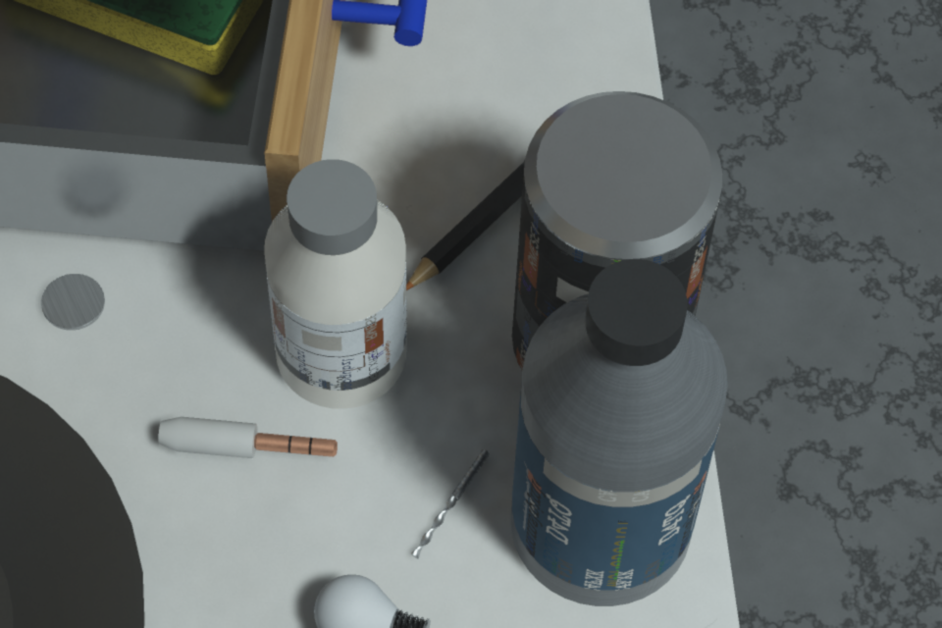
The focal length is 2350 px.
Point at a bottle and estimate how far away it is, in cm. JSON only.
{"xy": [337, 287], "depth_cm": 79.6}
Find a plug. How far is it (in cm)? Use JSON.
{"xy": [235, 439], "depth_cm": 84.6}
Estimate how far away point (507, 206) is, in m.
0.904
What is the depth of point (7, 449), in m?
0.842
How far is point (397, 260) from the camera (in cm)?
80.8
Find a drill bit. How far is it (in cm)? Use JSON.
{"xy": [452, 499], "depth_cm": 84.7}
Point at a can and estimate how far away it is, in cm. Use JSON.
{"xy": [611, 201], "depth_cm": 76.9}
